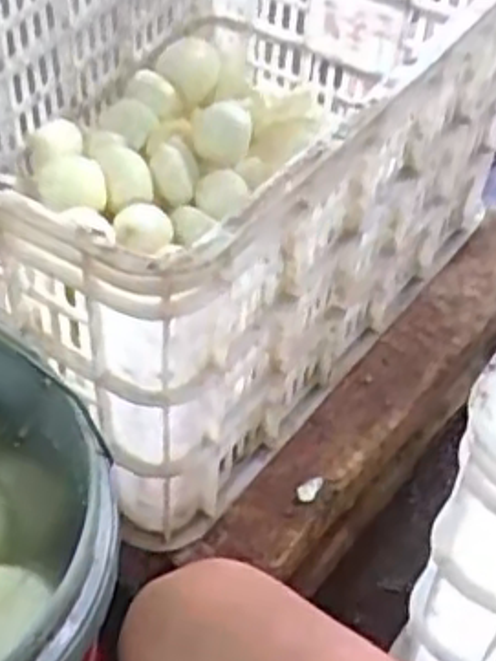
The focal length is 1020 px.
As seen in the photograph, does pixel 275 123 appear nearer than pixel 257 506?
No

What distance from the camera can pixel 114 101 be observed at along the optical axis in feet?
3.089

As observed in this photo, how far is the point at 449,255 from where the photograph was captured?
0.974 meters

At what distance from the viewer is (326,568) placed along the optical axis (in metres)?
0.877

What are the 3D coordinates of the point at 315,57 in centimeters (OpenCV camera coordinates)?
(5.9, -24.4, 99.1)

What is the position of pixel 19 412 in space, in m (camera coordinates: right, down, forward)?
(-0.142, 0.050, 0.622)

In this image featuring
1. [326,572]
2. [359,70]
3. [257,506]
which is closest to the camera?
[257,506]

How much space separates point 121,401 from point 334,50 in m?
0.480

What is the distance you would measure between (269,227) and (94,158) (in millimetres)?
307

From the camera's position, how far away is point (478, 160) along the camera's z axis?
0.916m

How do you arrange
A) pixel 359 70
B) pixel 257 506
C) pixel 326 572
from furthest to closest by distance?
pixel 359 70, pixel 326 572, pixel 257 506

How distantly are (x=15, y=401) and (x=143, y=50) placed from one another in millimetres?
440

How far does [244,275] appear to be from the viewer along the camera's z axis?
2.037ft

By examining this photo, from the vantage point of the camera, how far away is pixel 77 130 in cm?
90.7

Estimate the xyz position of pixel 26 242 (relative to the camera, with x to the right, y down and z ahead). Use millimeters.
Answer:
(-125, -49, 580)

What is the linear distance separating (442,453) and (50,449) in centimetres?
48.8

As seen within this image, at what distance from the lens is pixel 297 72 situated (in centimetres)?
100.1

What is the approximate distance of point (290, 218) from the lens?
635 millimetres

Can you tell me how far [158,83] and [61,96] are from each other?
0.345 feet

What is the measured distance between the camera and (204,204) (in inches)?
35.20

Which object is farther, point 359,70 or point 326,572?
point 359,70

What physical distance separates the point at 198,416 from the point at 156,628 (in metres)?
0.176
